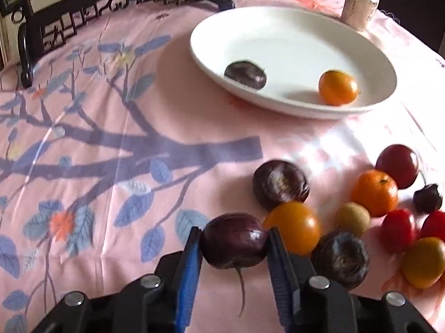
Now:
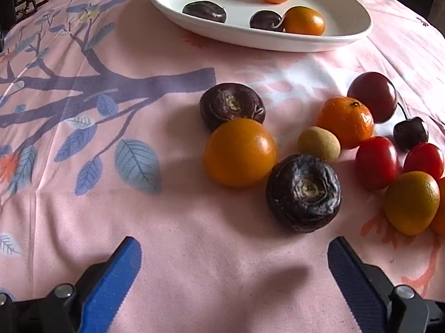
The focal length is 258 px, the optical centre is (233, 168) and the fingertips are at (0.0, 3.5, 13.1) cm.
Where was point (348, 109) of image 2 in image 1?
[378, 186]
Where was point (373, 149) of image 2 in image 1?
[397, 220]
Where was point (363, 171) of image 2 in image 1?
[387, 238]
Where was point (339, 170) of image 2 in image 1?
[368, 238]
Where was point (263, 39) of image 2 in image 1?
[304, 110]
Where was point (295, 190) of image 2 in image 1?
[335, 263]
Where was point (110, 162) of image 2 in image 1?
[172, 231]
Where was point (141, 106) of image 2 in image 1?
[195, 176]
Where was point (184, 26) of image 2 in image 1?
[227, 89]
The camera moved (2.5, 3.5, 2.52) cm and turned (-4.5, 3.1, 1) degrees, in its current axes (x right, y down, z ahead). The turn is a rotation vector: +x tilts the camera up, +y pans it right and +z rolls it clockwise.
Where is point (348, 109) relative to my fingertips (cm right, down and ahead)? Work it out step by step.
Same point in image 1: (378, 186)
Lens distortion: too large to triangulate
Depth ≈ 14.6 cm
Right of the camera ≈ 7.1 cm
Down from the camera ≈ -3.6 cm
From the fingertips = (right, down, depth) − fingertips = (7.1, -3.6, 14.6) − (0.0, 3.5, 13.1) = (7.1, -7.1, 1.5) cm
Between the fingers? no
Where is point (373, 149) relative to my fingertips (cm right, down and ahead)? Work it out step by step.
Same point in image 1: (397, 220)
Lens distortion: too large to triangulate
Depth ≈ 13.7 cm
Right of the camera ≈ 8.3 cm
Down from the camera ≈ -1.1 cm
From the fingertips = (right, down, depth) − fingertips = (8.3, -1.1, 13.7) − (0.0, 3.5, 13.1) = (8.3, -4.6, 0.6) cm
Between the fingers? no
